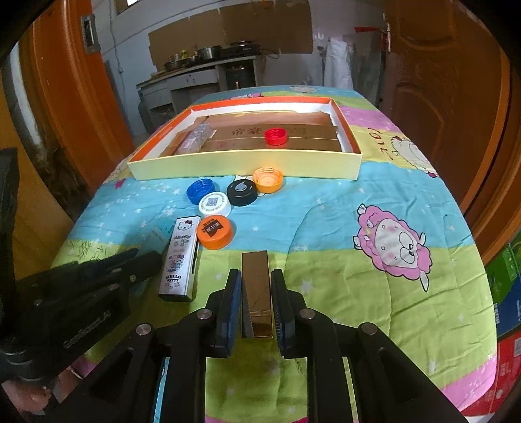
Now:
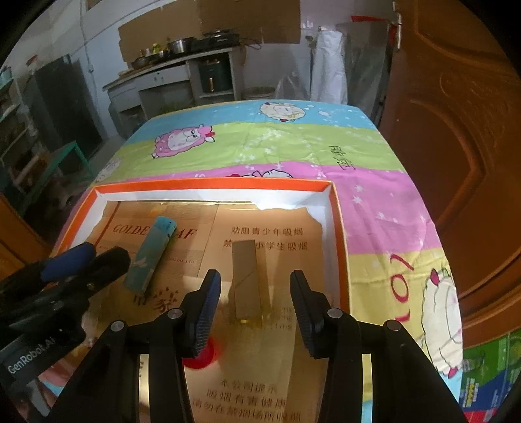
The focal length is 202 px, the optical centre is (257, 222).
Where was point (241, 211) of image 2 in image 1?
[288, 113]
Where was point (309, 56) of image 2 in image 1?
[321, 65]
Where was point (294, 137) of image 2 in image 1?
hidden
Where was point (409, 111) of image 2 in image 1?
[399, 98]
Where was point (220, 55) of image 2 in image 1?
[245, 61]
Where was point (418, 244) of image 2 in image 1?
[385, 129]
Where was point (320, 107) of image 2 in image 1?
[327, 88]
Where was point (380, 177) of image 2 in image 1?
[362, 110]
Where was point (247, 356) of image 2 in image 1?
[301, 142]
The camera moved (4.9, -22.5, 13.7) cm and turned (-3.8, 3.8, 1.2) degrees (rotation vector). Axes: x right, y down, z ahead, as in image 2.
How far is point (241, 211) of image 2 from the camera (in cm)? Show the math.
In image 1: (288, 113)
Lens distortion: too large to triangulate
Estimated depth ≈ 19.8 cm
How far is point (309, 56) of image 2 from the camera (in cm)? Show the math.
In image 1: (321, 65)
Lens distortion: too large to triangulate
Estimated depth ≈ 128.4 cm
